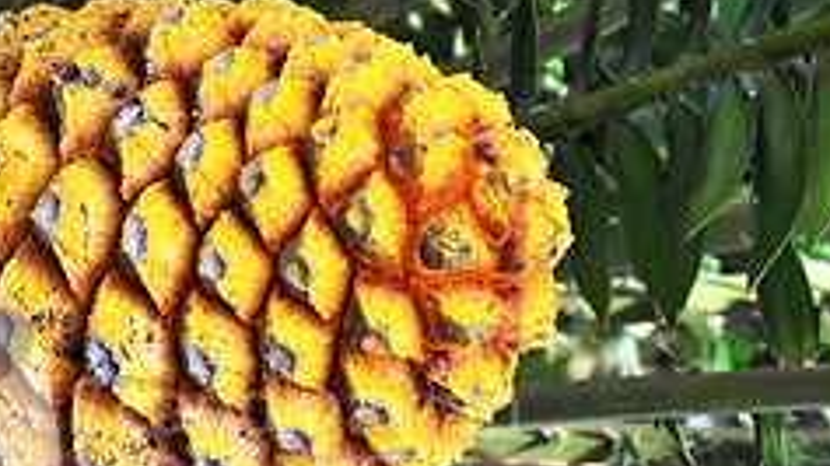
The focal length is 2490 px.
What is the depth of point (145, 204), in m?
1.03
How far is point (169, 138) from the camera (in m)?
1.04
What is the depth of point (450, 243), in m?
0.98
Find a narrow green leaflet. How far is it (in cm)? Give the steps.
Location: (775, 173)
Edges: (754, 285), (782, 75)
Span in pixels = √((782 − 754)² + (285 − 75)²) = 212 px
Physical span ≈ 9.5 cm
Depth = focal length × physical span ÷ span in pixels = 2490 × 9.5 ÷ 212 = 111.6 cm
